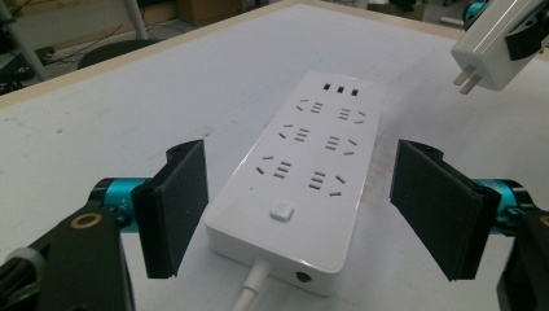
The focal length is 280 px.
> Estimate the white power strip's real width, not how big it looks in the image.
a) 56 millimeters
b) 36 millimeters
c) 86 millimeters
c
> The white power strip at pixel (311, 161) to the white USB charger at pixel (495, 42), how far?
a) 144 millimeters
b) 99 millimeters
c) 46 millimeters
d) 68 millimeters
a
